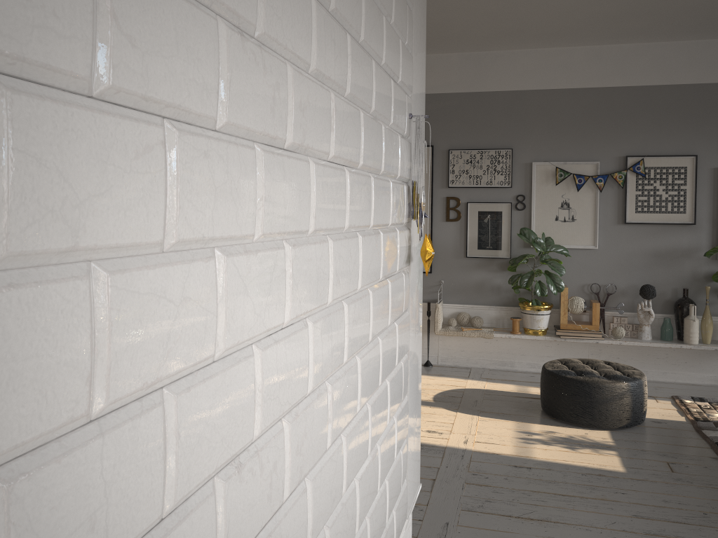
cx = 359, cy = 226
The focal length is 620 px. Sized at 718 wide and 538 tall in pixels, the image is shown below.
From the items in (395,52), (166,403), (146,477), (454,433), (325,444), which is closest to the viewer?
(146,477)

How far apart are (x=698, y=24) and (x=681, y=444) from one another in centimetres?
322

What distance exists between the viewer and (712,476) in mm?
3512

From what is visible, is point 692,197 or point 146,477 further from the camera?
point 692,197

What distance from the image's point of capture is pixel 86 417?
0.45 metres

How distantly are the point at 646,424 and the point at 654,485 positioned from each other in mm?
1044

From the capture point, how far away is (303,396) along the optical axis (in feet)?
2.94

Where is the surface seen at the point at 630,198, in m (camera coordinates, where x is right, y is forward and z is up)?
(2.42, 5.53, 0.25)

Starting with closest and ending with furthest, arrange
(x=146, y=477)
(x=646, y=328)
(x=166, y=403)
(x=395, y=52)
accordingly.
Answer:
1. (x=146, y=477)
2. (x=166, y=403)
3. (x=395, y=52)
4. (x=646, y=328)

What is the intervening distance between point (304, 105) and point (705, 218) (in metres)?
5.49

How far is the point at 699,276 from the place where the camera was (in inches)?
214

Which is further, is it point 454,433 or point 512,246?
point 512,246

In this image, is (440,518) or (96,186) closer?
(96,186)

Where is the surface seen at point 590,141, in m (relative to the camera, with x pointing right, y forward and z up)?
(2.10, 5.63, 0.77)

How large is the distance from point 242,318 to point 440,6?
170 inches

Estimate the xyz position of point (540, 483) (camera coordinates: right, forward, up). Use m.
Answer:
(0.99, 3.38, -1.40)

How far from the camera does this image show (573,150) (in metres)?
5.67

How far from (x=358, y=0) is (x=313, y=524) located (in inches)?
35.4

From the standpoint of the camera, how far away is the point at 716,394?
16.7 feet

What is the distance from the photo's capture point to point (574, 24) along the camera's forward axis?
499 cm

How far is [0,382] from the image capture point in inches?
14.5

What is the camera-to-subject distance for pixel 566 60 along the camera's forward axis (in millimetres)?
5668

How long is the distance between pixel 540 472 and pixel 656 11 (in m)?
3.43
